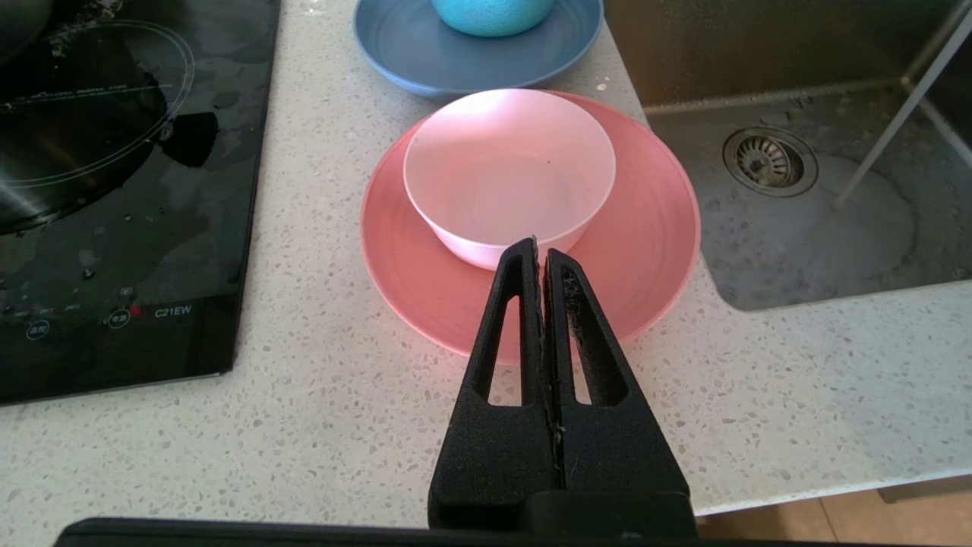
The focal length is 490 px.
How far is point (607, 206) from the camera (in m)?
0.287
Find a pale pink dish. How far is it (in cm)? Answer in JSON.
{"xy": [509, 171], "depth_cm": 30.7}
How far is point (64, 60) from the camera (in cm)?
38.4
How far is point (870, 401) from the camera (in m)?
0.248
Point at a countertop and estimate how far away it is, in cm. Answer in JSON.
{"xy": [342, 425], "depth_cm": 24.6}
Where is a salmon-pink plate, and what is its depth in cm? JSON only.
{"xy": [645, 259], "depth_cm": 26.8}
